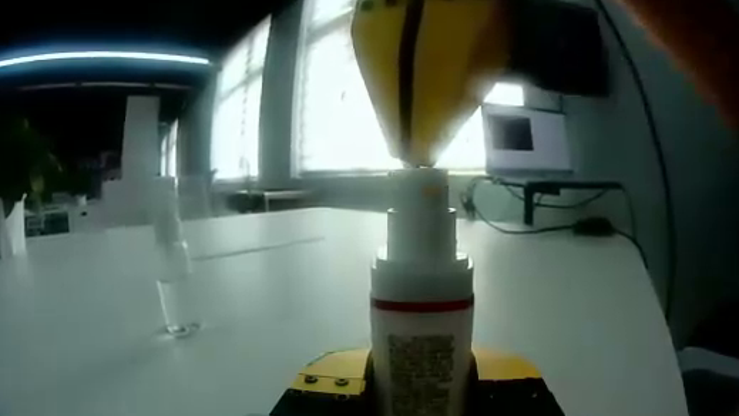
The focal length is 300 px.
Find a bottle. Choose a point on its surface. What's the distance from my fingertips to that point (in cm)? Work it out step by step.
Where the fingertips would meet: pixel (401, 334), depth ≈ 12.4 cm
Bottle: pixel (422, 295), depth ≈ 7.3 cm
Forward = object depth − fingertip depth = 7.3 − 12.4 = -5.1 cm
Right of the fingertips ≈ 0.6 cm
Down from the fingertips ≈ -3.1 cm
Total distance = √(forward² + right² + down²) = √((-5.1)² + 0.6² + (-3.1)²) = 6.0 cm
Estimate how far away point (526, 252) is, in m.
0.455
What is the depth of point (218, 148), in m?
3.326
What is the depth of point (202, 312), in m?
0.222
